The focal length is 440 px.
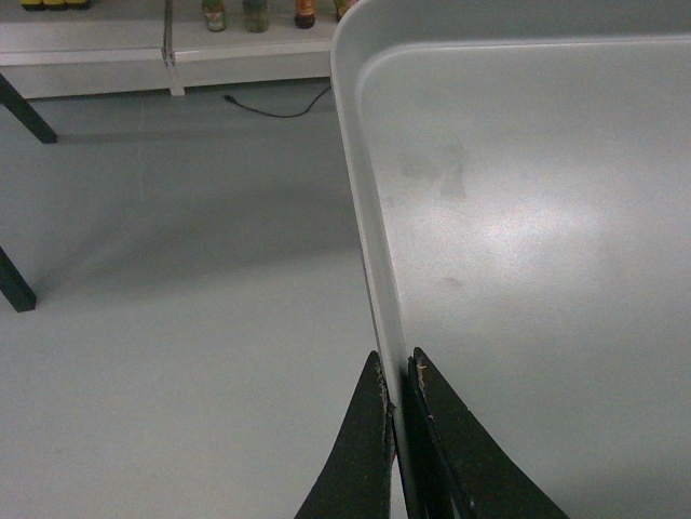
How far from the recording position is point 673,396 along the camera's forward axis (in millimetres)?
108

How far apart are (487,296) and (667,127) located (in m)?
0.088

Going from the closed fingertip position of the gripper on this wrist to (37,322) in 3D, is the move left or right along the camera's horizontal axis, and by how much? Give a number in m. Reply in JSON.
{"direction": "left", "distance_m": 0.716}

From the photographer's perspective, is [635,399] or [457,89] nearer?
[635,399]

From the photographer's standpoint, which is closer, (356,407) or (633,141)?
(356,407)

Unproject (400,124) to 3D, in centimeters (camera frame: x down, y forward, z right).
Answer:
(-4.0, 12.2, 1.3)

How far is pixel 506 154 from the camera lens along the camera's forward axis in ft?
0.426

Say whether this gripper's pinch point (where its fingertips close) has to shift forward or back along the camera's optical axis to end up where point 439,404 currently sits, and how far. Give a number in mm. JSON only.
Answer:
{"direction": "back", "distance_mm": 22}

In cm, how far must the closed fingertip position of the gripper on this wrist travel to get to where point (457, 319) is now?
2.1

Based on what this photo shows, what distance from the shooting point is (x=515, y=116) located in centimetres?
13.5

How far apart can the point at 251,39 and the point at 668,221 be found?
4.715 feet

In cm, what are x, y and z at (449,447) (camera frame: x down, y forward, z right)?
(2.9, 7.0, 1.5)

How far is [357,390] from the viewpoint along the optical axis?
81 mm

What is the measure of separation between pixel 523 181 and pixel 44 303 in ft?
3.794

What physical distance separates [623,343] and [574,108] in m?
0.076

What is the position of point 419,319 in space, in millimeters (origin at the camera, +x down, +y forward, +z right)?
(13, 107, 16)

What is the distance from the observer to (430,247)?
0.116 meters

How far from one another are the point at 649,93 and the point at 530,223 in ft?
0.226

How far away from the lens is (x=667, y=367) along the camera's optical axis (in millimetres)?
110

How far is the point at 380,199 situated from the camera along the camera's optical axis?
0.373 feet

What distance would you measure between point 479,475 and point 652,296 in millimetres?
83

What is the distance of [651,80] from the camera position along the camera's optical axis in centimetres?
14.4

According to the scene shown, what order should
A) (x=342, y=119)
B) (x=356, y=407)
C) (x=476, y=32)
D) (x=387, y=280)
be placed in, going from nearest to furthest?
1. (x=356, y=407)
2. (x=387, y=280)
3. (x=342, y=119)
4. (x=476, y=32)

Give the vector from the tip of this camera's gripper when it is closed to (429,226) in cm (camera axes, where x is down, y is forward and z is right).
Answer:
(-3.4, 1.8, 1.2)

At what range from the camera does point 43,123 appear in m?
1.204

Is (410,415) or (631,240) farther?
(631,240)

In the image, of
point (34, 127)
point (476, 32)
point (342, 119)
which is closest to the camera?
point (342, 119)
